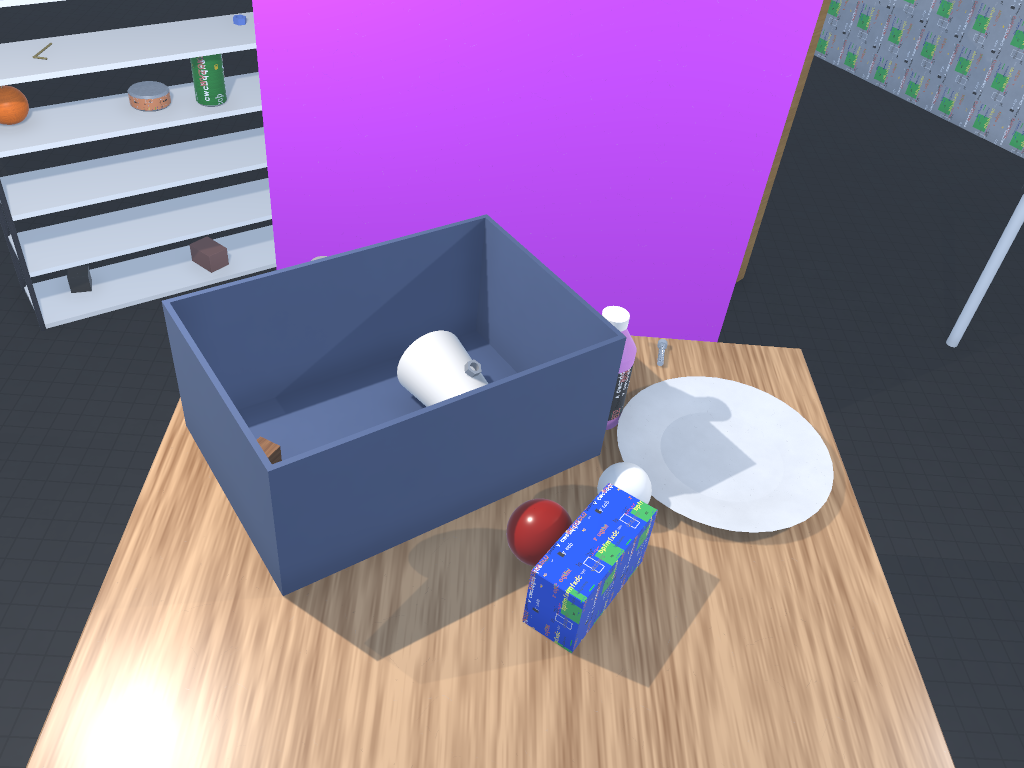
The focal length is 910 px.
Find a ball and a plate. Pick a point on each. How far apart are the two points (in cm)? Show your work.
Ball: at (536, 529), depth ≈ 86.2 cm
Plate: at (726, 454), depth ≈ 104.4 cm
Offset across the image ≈ 23.0 cm
Depth offset = 104.4 - 86.2 = 18.2 cm
Distance = sqrt(offset across the image^2 + depth offset^2) = sqrt(23.0^2 + 18.2^2) = 29.3 cm
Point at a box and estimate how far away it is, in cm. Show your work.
Location: (588, 566)
Edge pixels: (537, 630), (637, 499)
Size in the image = sqrt((637 - 537)^2 + (630 - 499)^2) = 165 px
Physical size ≈ 15.5 cm
Distance = focal length * physical size / size in the image = 910 * 15.5 / 165 = 85.5 cm
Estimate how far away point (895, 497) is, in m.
1.914
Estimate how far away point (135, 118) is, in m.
1.939
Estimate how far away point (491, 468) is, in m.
0.921
